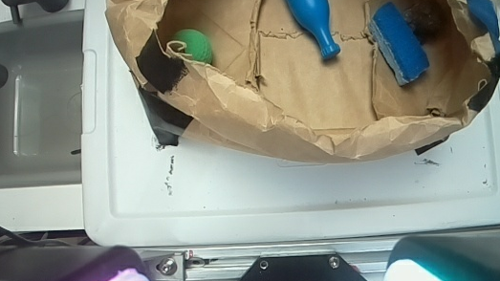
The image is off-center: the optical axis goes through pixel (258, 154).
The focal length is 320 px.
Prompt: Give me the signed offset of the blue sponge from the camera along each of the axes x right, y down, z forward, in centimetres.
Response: (12.0, -9.7, 26.5)

